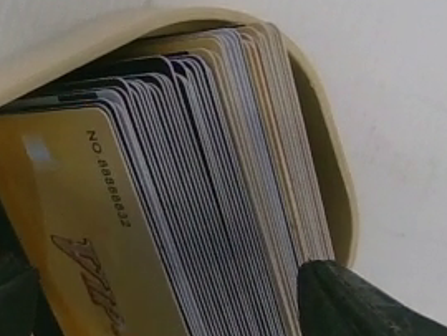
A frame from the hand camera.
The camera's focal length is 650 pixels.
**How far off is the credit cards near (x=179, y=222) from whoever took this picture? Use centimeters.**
approximately 14.2 centimeters

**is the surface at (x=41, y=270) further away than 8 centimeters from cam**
yes

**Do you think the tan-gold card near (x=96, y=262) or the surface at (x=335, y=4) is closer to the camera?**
the tan-gold card near (x=96, y=262)

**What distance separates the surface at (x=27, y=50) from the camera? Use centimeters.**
approximately 17.5 centimeters

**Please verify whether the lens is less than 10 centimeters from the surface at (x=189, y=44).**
no

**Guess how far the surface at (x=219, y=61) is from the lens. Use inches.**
approximately 5.4 inches

